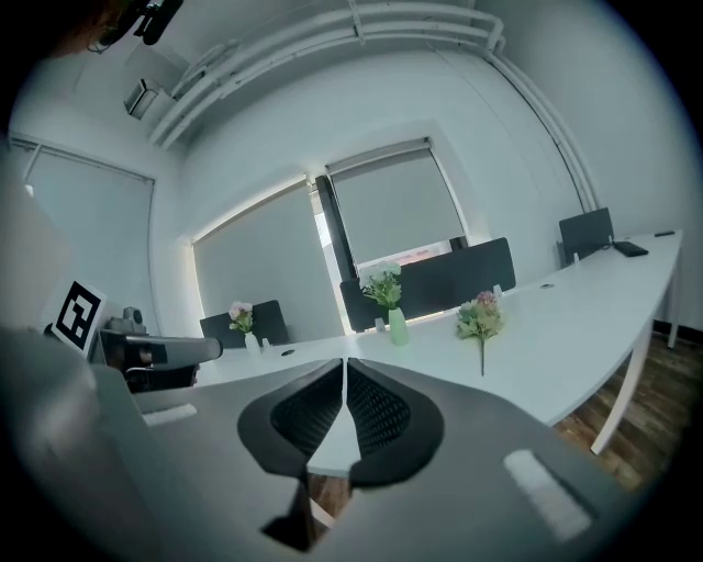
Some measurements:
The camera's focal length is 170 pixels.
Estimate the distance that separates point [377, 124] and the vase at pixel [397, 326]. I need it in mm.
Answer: about 1042 millimetres
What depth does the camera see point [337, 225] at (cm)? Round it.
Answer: about 103 centimetres
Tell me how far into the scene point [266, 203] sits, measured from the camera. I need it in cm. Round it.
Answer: about 102 centimetres
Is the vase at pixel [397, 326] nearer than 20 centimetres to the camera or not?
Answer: no
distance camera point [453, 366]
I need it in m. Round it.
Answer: about 0.32 metres
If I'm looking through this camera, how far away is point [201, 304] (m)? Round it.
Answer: about 1.17 metres
